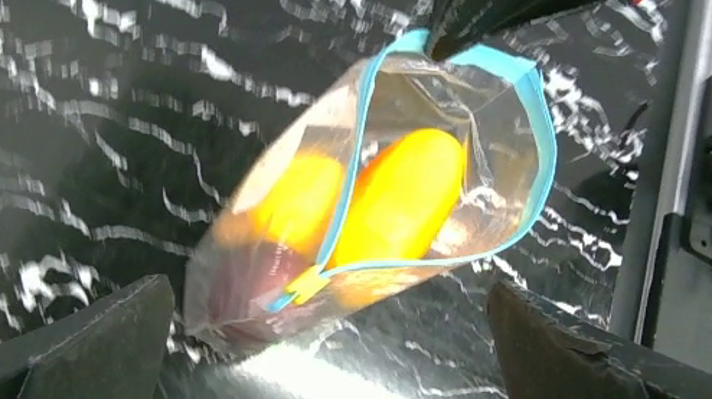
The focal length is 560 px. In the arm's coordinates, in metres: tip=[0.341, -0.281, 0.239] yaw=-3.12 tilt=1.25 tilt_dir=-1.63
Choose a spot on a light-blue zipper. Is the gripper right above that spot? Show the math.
Light-blue zipper: pixel (516, 69)
Going straight down, the gripper lands at: (240, 380)
Error right in the picture ≈ 0.107 m
Error up in the picture ≈ 0.136 m
Picture right, in the arm's axes = (cos(yaw), sin(yaw)) = (cos(-3.12), sin(-3.12)) = (-1.000, -0.022)
Picture up, in the arm's axes = (-sin(yaw), cos(yaw)) = (0.022, -1.000)
Move = error right × picture right + error up × picture up = 0.107 × (-1.000, -0.022) + 0.136 × (0.022, -1.000) = (-0.104, -0.138) m
Target = tip + move = (0.341, -0.281) + (-0.104, -0.138) = (0.237, -0.419) m
Length of the move = √((-0.104)² + (-0.138)²) = 0.173 m
Lined up (within 0.02 m)? 0.173 ≥ 0.02, so no
